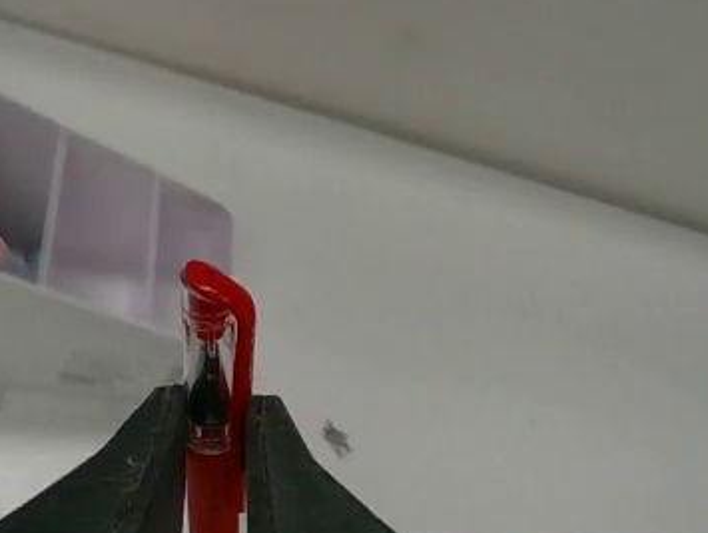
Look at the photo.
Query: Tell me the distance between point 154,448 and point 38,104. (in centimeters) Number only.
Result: 46.3
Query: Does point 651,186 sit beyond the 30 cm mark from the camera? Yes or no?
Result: yes
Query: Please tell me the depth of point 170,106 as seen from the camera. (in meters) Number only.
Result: 0.553
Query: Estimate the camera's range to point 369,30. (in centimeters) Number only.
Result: 54.5
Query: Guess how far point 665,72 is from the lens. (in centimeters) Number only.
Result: 56.9
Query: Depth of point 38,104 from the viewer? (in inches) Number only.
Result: 20.1
